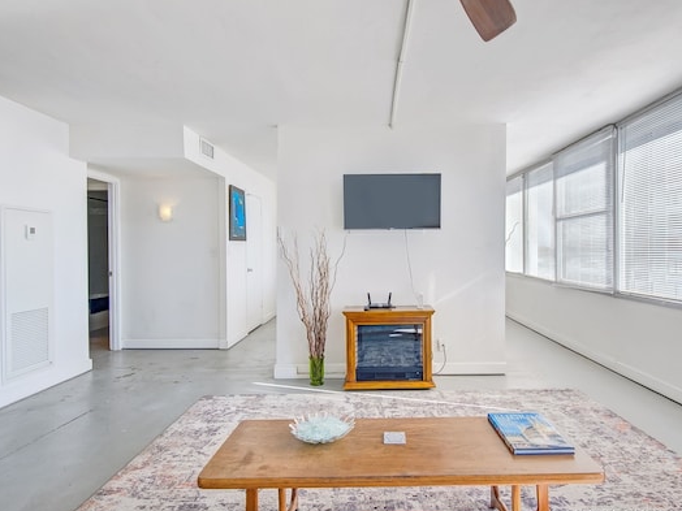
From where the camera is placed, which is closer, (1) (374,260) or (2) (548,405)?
(2) (548,405)

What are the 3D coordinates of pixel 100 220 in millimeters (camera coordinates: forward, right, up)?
(7500, -4148, 611)

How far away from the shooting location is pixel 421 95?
3.35 meters

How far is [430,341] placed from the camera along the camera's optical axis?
12.3ft

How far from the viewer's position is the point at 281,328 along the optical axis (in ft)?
13.8

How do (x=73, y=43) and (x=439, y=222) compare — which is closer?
(x=73, y=43)

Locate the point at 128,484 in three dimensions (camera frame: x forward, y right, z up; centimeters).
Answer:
(229, -112, -122)

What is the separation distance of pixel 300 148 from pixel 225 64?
4.69 ft

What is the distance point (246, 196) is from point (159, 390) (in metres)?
3.17

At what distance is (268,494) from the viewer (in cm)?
212

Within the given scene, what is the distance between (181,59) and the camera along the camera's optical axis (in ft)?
9.21

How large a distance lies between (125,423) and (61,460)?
554 millimetres

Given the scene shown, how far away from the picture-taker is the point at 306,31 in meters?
2.43

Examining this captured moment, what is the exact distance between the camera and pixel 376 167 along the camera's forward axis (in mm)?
4192

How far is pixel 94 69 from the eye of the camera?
3007 mm

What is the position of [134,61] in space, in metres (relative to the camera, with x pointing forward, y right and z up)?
(2.86, -1.37, 1.30)

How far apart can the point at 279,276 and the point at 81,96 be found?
2226 millimetres

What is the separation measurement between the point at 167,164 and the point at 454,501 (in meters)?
4.28

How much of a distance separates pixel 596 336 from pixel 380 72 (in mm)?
3662

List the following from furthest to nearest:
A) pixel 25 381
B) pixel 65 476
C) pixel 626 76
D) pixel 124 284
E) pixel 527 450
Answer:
pixel 124 284 → pixel 25 381 → pixel 626 76 → pixel 65 476 → pixel 527 450

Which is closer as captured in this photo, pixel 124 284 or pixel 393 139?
pixel 393 139

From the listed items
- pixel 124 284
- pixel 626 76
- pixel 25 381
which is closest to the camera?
pixel 626 76

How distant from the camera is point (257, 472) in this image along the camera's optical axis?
1.53m
